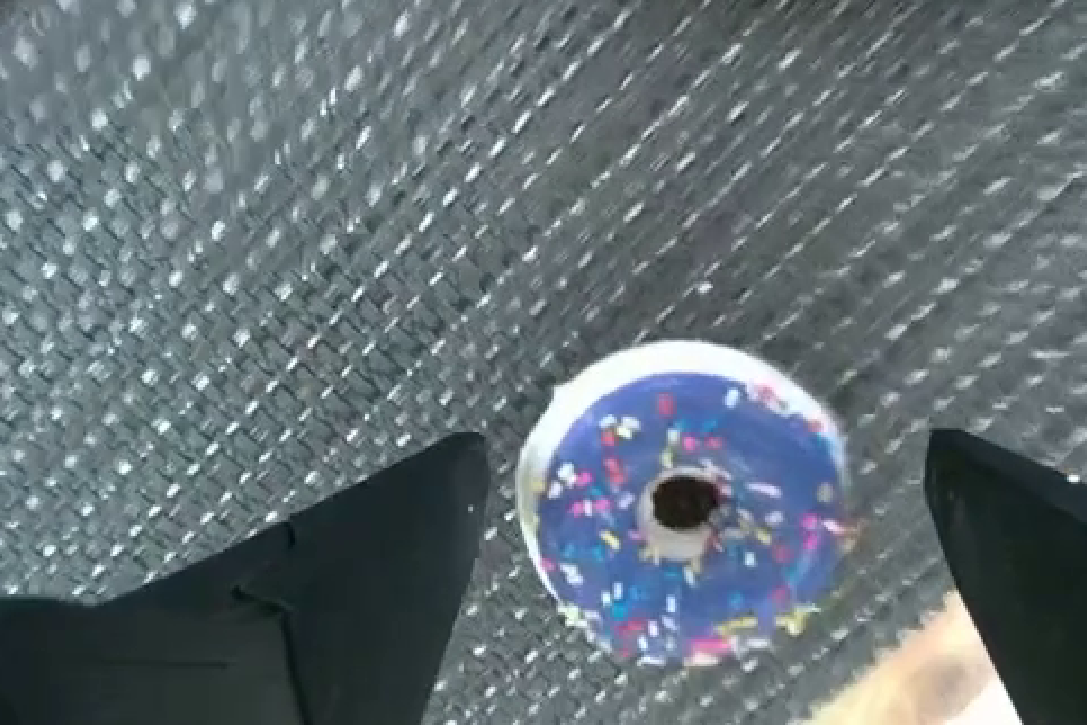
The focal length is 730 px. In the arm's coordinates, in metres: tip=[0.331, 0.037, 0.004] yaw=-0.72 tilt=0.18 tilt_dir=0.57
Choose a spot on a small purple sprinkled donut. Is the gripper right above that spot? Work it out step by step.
Small purple sprinkled donut: at (683, 500)
Spot straight below the gripper: (714, 468)
Gap right in the picture ≈ -0.005 m
Gap up in the picture ≈ -0.003 m
Picture right, in the arm's axes = (cos(yaw), sin(yaw)) = (cos(-0.72), sin(-0.72)) = (0.752, -0.659)
Picture up, in the arm's axes = (-sin(yaw), cos(yaw)) = (0.659, 0.752)
Move = gap right × picture right + gap up × picture up = -0.005 × (0.752, -0.659) + (-0.003) × (0.659, 0.752) = (-0.006, 0.001) m
Target = tip + move = (0.331, 0.037) + (-0.006, 0.001) = (0.325, 0.038) m
Distance to move = √((-0.006)² + 0.001²) = 0.006 m
Lined up (within 0.02 m)? 0.006 < 0.02, so yes
